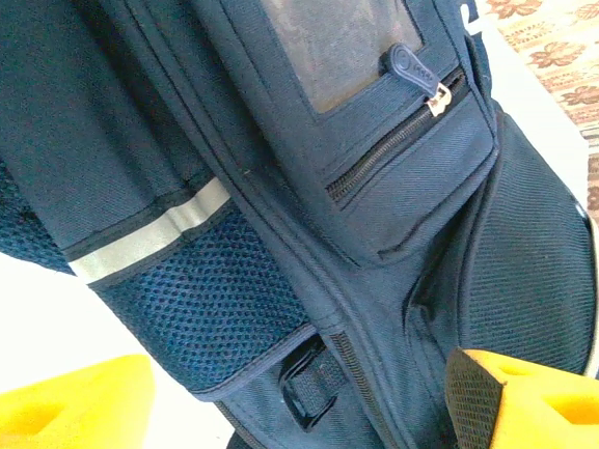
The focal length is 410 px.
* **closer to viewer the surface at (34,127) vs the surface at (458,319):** the surface at (34,127)
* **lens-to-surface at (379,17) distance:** 170 millimeters
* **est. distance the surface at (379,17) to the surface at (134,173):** 119 millimeters
